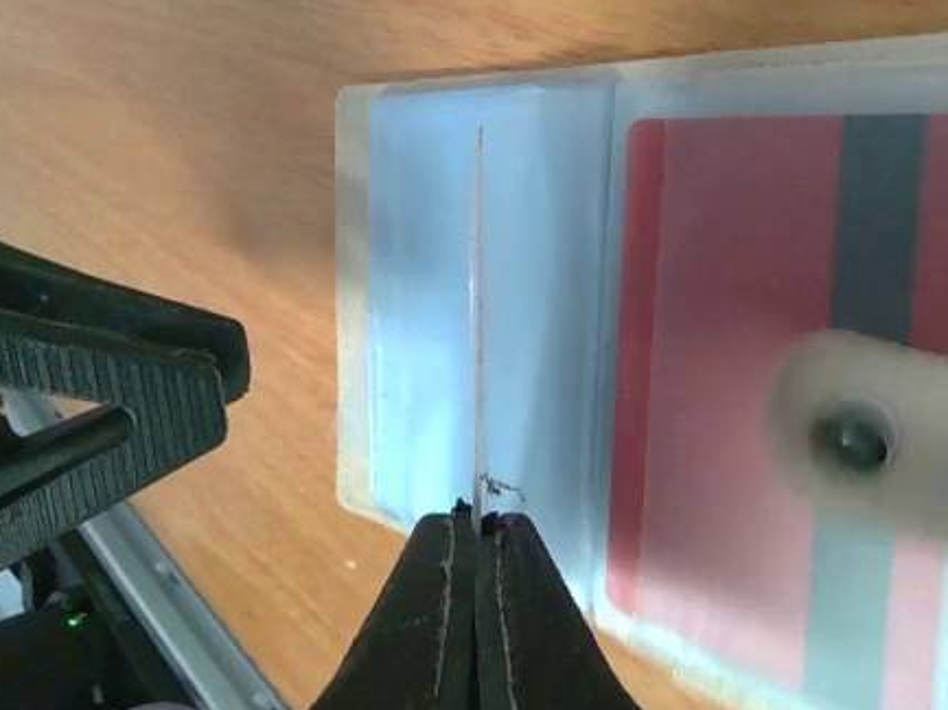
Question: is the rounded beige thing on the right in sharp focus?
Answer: No, it's blurry.

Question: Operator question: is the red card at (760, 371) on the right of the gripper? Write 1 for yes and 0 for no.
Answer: 1

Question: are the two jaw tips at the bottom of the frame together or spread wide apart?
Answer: The tips are together, with almost no gap between them.

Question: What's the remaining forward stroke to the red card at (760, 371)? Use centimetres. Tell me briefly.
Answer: It's 3.9 centimeters.

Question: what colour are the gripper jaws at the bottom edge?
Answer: The jaws at the bottom edge are black.

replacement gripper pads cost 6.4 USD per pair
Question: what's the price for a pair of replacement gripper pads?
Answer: A pair of replacement gripper pads costs 6.4 USD.

